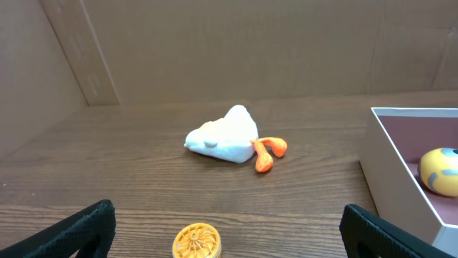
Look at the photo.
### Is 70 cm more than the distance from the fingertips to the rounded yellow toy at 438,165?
yes

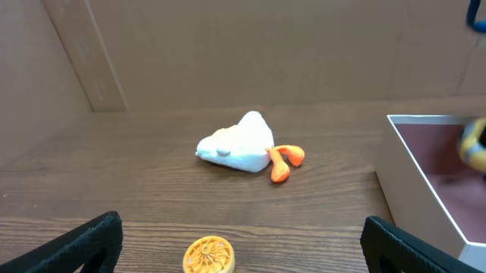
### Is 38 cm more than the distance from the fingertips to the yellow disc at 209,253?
yes

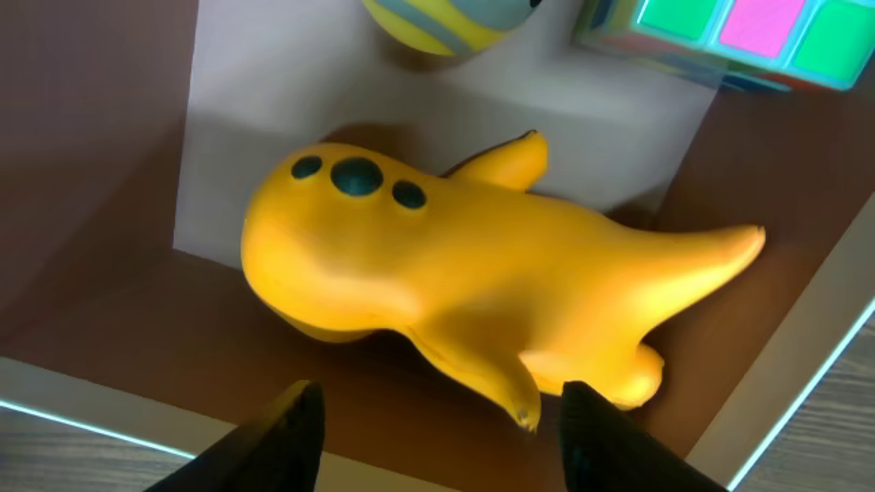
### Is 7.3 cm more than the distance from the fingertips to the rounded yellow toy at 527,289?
yes

